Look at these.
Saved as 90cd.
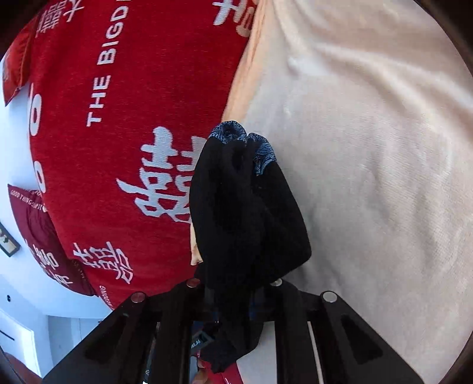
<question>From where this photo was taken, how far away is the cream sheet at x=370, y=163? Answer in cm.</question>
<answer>The camera is 9.1 centimetres from the cream sheet at x=370, y=163.</answer>
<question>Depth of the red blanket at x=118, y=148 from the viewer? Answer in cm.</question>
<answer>Close to 26.8 centimetres.</answer>
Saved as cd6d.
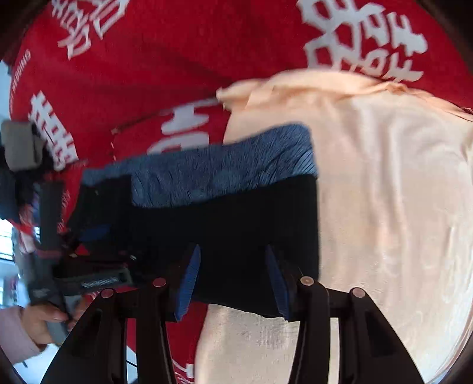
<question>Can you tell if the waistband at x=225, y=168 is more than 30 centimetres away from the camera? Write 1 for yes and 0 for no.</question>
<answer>0</answer>
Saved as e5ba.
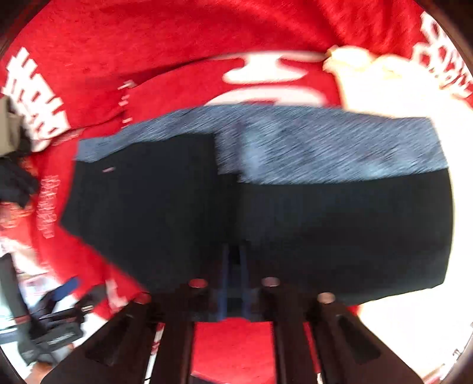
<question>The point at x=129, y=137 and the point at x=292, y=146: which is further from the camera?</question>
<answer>The point at x=129, y=137 is more distant.</answer>
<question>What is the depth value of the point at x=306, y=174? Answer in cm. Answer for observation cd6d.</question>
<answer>About 14.6 centimetres from the camera.</answer>
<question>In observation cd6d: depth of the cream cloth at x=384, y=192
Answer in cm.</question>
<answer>About 14.5 centimetres from the camera.</answer>
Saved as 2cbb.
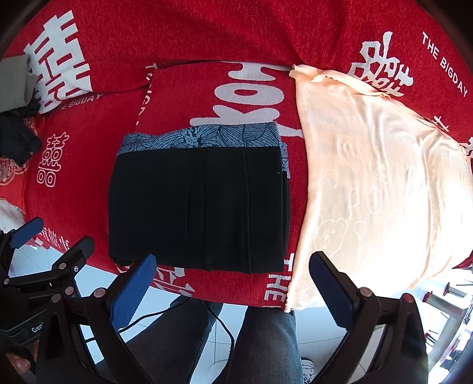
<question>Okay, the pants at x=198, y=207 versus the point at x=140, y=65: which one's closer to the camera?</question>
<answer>The pants at x=198, y=207, it seems.</answer>
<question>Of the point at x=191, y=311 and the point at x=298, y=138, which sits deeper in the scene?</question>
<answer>Probably the point at x=191, y=311.</answer>
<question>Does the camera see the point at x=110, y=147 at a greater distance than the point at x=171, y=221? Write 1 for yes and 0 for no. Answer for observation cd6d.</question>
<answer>1</answer>
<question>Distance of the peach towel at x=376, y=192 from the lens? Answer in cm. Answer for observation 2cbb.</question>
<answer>The depth is 27.5 centimetres.</answer>
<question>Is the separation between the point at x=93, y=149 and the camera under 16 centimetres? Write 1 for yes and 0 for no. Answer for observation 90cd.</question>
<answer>0</answer>
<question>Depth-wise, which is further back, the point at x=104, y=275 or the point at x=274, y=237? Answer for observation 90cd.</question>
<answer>My answer is the point at x=104, y=275.</answer>
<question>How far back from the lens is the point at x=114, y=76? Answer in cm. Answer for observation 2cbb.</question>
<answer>Maybe 32.3 centimetres.</answer>
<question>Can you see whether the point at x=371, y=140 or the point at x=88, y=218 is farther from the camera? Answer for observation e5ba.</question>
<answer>The point at x=88, y=218 is more distant.</answer>
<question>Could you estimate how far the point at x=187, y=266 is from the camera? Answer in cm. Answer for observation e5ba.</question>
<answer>13.8 centimetres.</answer>
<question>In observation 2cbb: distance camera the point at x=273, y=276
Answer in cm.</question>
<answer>The point at x=273, y=276 sits about 28.6 centimetres away.</answer>
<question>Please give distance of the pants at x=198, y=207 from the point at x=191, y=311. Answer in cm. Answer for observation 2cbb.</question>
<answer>approx 29.7 centimetres</answer>
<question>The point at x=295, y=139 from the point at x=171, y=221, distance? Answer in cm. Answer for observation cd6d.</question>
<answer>My estimate is 14.7 centimetres.</answer>
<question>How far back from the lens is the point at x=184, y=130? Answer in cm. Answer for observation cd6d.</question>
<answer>Around 26.4 centimetres.</answer>
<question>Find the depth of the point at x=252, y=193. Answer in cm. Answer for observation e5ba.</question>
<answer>About 13.1 centimetres.</answer>
